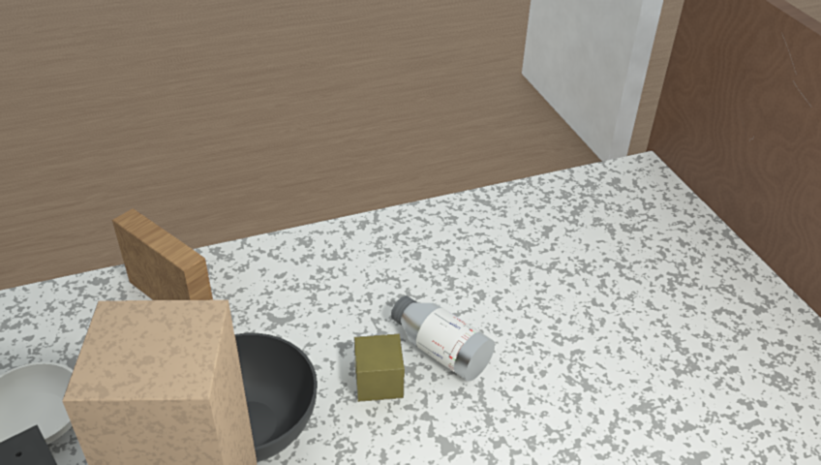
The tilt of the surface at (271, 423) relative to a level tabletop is 1 deg.
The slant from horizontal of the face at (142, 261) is 90 deg.
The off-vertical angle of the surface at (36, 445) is 90 deg.
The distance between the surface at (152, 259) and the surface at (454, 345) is 32.6 cm.
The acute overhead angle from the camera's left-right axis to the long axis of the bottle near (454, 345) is 41 deg.
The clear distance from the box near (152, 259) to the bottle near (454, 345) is 18.9 cm.
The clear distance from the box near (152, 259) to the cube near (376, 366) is 16.5 cm.
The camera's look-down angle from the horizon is 41 deg.
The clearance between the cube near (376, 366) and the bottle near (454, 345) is 1.8 cm.
